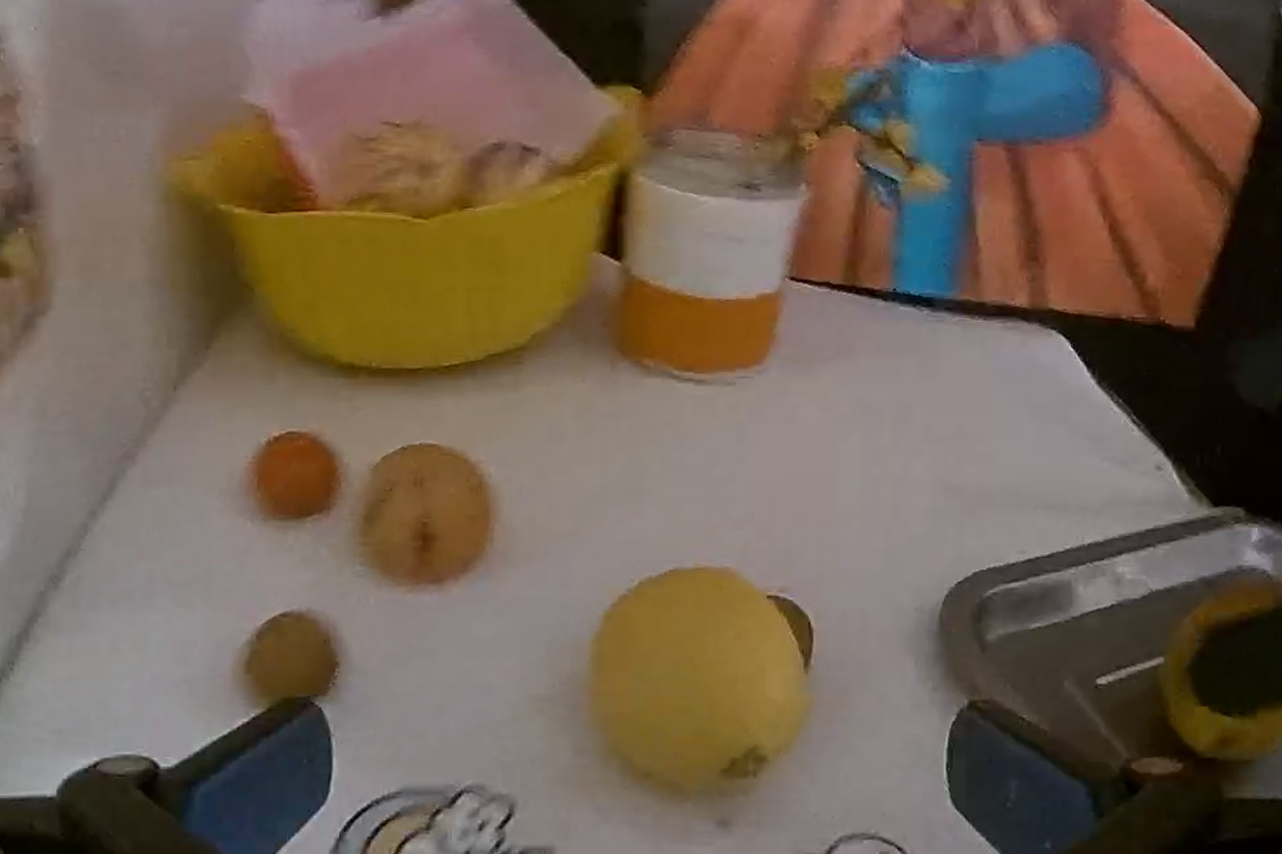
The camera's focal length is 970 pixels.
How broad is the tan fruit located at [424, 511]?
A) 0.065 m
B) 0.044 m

B

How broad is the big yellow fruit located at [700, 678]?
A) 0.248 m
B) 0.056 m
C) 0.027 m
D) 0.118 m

B

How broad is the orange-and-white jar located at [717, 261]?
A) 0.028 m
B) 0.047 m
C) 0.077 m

C

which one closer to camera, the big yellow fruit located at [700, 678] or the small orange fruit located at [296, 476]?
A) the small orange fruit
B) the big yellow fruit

B

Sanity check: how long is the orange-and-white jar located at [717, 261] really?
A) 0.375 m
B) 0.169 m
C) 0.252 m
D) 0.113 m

D

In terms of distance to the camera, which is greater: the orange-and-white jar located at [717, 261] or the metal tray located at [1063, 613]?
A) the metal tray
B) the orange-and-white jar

B

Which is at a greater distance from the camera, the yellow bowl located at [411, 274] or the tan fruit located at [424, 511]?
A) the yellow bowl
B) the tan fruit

A

